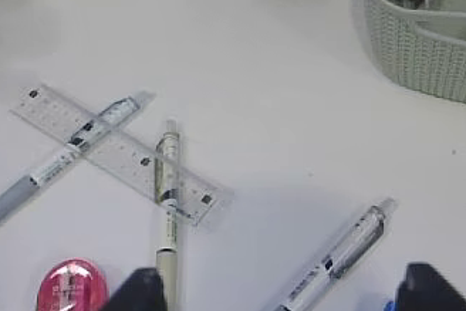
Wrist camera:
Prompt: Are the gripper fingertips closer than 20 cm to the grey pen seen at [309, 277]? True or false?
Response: false

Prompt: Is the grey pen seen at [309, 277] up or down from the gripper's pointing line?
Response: down

